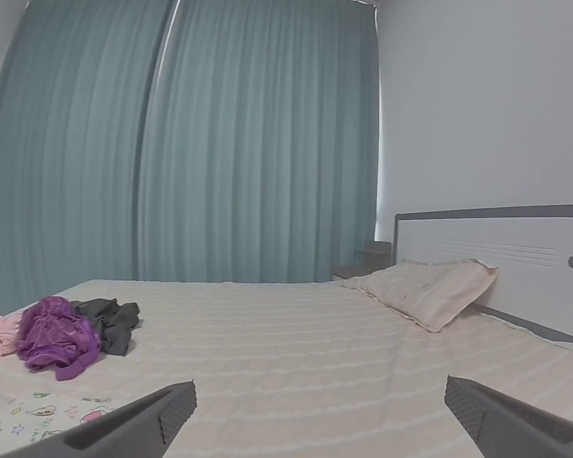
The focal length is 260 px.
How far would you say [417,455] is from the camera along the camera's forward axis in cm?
27.1

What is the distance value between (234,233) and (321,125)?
3.382 feet

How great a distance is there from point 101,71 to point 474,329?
9.003ft

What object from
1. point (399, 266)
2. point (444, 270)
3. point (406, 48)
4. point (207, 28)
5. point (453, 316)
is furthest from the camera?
point (207, 28)

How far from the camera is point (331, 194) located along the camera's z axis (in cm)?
198.2

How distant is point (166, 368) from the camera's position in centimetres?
53.5

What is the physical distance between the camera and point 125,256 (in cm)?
170.6

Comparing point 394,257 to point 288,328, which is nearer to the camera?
point 288,328

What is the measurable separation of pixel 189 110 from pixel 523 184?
1997 mm

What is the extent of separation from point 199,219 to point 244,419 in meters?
1.565

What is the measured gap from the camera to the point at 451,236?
46.20 inches

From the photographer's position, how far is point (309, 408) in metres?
0.411

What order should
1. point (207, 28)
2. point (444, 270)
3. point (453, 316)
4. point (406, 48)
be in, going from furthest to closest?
point (207, 28)
point (406, 48)
point (444, 270)
point (453, 316)

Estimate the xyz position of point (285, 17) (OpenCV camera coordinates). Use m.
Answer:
(-0.046, -1.771, 1.898)

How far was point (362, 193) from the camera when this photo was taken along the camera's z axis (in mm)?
2031

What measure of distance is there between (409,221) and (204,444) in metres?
1.579

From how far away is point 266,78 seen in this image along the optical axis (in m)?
1.871

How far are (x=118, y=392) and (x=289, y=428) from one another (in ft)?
1.145

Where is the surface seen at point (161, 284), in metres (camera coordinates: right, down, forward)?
(-0.720, 0.306, 1.420)

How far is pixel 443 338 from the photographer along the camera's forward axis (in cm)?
69.0

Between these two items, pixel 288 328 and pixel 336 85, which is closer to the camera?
pixel 288 328

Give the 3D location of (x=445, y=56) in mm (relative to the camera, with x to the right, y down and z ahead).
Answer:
(879, -1016, 1210)

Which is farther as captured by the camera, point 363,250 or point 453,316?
point 363,250
